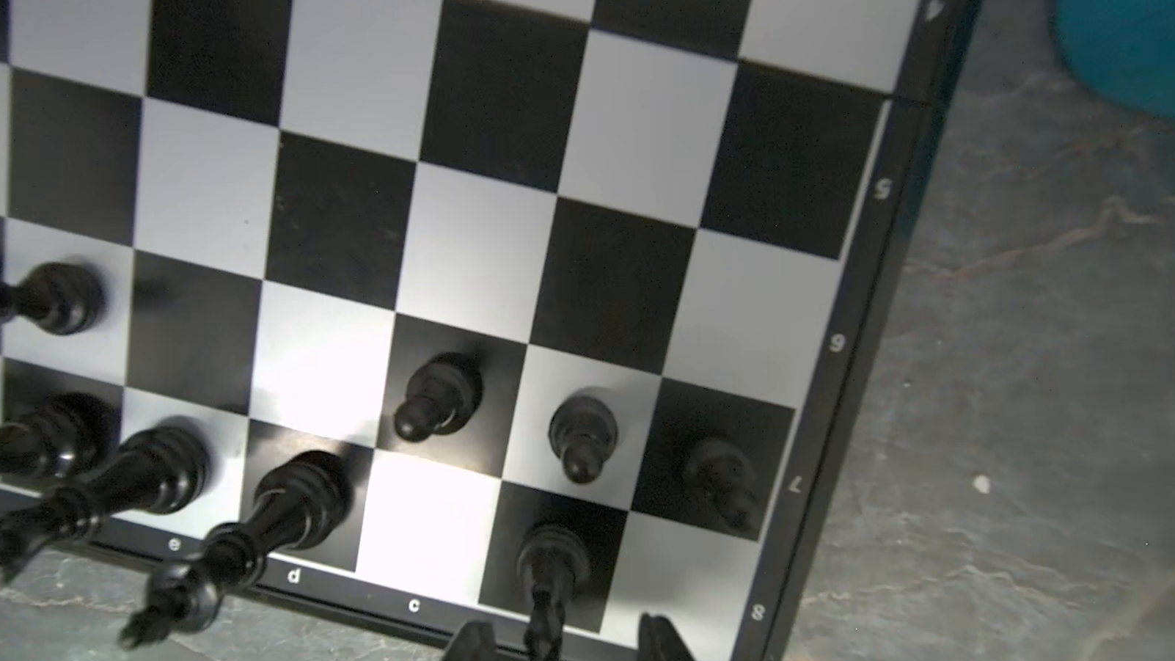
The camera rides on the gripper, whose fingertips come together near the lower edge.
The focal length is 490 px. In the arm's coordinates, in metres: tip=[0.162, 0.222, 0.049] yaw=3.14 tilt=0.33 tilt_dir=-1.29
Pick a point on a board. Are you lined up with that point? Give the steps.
Board: pixel (567, 154)
Where the gripper would land: (557, 642)
Error right in the picture ~ 0.001 m
Error up in the picture ~ 0.089 m
Picture right, in the arm's axes = (cos(yaw), sin(yaw)) = (cos(3.14), sin(3.14)) = (-1.000, 0.002)
Picture up, in the arm's axes = (-sin(yaw), cos(yaw)) = (-0.002, -1.000)
Move = error right * picture right + error up * picture up = 0.001 * (-1.000, 0.002) + 0.089 * (-0.002, -1.000) = (-0.001, -0.089) m
Goal = tip + move = (0.162, 0.222) + (-0.001, -0.089) = (0.161, 0.133) m
Distance to move = sqrt((-0.001)**2 + (-0.089)**2) = 0.089 m
Lined up (within 0.02 m)? 0.089 >= 0.02, so no
